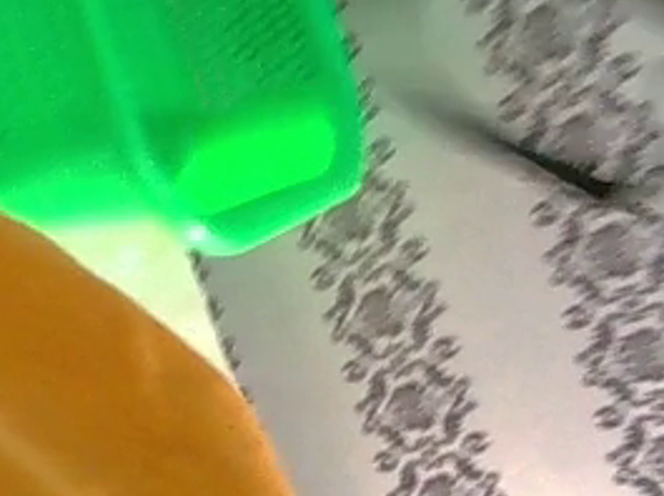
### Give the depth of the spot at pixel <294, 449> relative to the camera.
62.3 cm

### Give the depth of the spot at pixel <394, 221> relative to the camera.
57.6 cm

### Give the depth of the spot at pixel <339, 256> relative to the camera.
59.1 cm

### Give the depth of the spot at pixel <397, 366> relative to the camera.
59.2 cm

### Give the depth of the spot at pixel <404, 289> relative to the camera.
58.2 cm

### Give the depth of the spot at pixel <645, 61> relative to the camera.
52.1 cm

